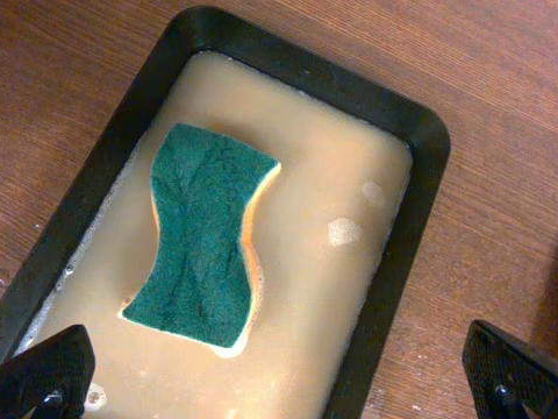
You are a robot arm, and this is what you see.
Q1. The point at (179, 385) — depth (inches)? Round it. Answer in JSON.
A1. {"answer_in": 9}

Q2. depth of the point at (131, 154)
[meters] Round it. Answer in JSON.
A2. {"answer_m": 0.25}

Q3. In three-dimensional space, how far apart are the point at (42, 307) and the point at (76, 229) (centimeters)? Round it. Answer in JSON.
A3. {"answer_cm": 5}

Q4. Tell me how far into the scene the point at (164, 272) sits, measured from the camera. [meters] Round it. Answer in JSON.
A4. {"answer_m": 0.20}

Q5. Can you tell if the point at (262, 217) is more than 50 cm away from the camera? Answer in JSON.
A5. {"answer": false}

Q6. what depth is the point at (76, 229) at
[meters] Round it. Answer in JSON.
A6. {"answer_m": 0.22}

